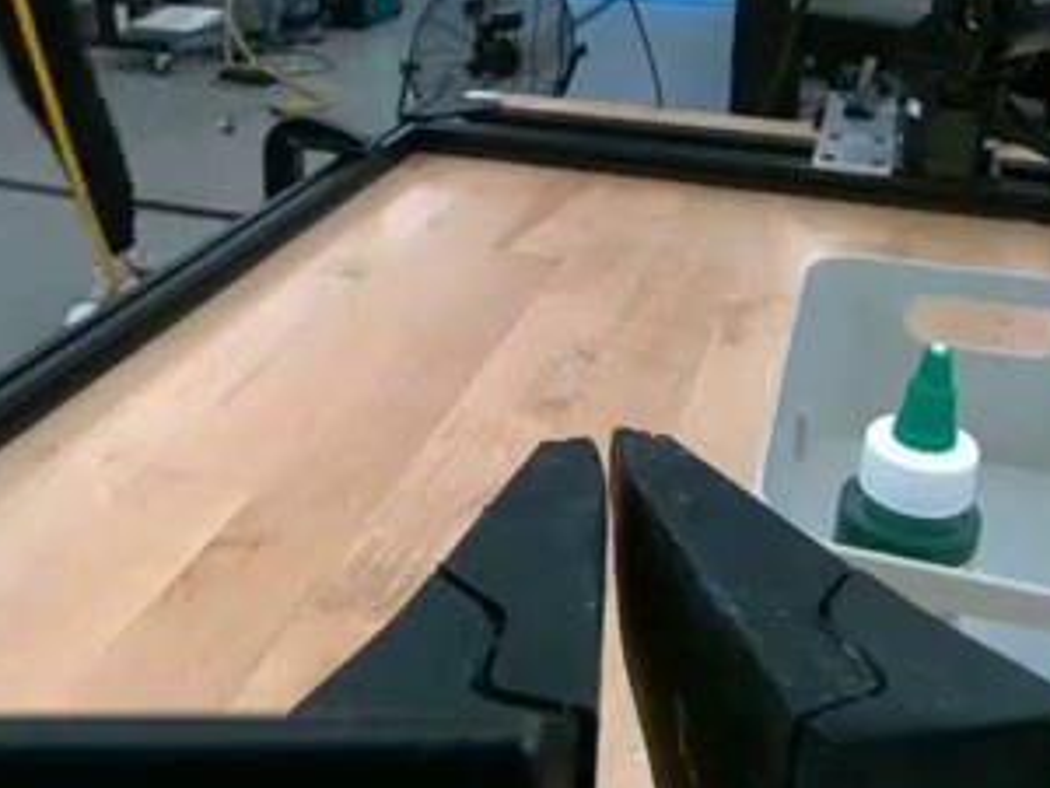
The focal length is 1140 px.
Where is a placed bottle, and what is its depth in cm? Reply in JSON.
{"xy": [915, 492], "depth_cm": 27.8}
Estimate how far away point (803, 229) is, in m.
0.694
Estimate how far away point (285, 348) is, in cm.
54.4
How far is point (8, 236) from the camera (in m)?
2.718
